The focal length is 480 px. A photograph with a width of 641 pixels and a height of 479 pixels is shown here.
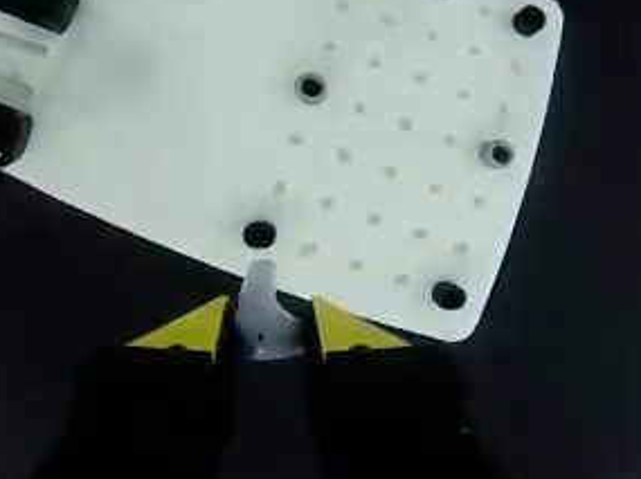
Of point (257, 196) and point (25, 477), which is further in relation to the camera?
point (25, 477)

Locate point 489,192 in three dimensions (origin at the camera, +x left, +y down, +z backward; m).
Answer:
(-0.071, -0.018, -0.192)

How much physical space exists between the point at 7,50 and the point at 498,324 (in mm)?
261

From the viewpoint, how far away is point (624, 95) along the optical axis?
19.4 cm

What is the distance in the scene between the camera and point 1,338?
19.8 centimetres

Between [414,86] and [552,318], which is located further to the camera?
[552,318]

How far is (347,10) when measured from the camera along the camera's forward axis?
0.588ft

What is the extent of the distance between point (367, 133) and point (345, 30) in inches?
1.73

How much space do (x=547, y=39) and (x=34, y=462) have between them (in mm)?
336

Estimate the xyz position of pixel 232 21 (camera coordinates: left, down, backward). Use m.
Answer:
(0.036, -0.089, -0.178)

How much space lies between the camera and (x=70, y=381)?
0.202m

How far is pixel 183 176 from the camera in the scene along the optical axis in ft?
0.612

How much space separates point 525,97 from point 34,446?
0.298 metres

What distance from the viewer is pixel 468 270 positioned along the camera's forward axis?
19.6cm

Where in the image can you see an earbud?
[264,309]

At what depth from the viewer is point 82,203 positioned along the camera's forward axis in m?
0.187

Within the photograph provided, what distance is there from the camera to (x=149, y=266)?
19.5 cm
